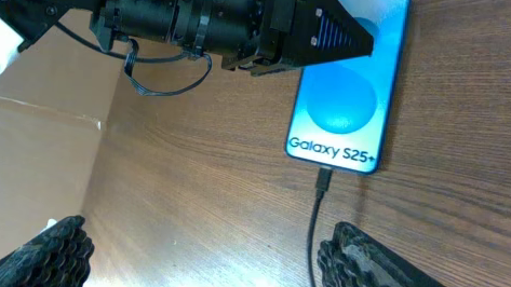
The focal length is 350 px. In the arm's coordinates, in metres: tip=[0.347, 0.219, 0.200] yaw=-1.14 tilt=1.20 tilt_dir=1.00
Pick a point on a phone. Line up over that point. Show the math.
Phone: pixel (336, 134)
Where the gripper would land: (498, 266)
Offset right in the picture ≈ -0.079 m
Offset up in the picture ≈ 0.106 m
Picture right, in the arm's axes = (cos(yaw), sin(yaw)) = (cos(-1.14), sin(-1.14)) = (0.418, -0.909)
Picture up, in the arm's axes = (-sin(yaw), cos(yaw)) = (0.909, 0.418)
Move = offset right × picture right + offset up × picture up = -0.079 × (0.418, -0.909) + 0.106 × (0.909, 0.418) = (0.063, 0.116) m
Target = tip + move = (0.347, 0.219) + (0.063, 0.116) = (0.410, 0.335) m
Length of the move = √(0.063² + 0.116²) = 0.132 m
Already lined up (within 0.02 m)? 0.132 ≥ 0.02, so no
